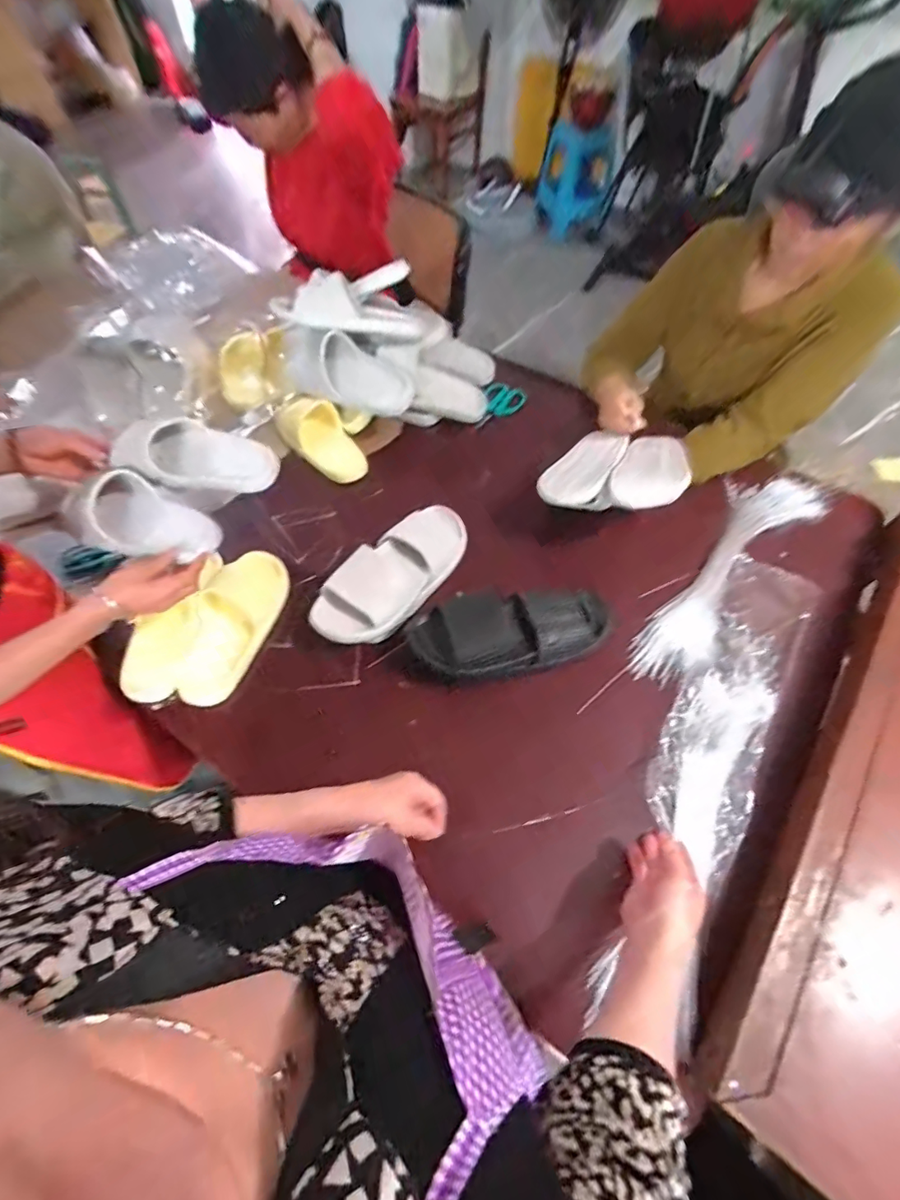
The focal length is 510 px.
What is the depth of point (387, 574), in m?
0.734
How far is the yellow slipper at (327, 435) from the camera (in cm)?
96.7
